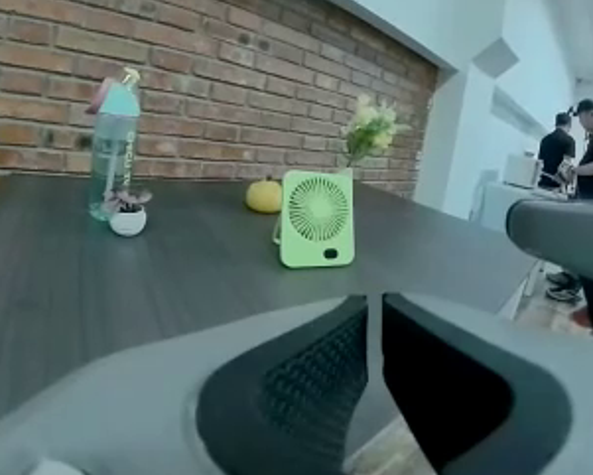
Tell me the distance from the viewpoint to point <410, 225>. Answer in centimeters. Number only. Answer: 79.6
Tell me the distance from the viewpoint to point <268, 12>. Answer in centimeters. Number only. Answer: 77.8
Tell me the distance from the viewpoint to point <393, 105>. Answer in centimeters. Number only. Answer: 124.3
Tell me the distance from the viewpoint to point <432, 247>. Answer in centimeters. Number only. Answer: 65.9
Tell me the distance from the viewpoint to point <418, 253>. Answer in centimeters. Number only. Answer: 62.7
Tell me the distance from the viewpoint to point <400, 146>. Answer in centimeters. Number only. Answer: 139.3
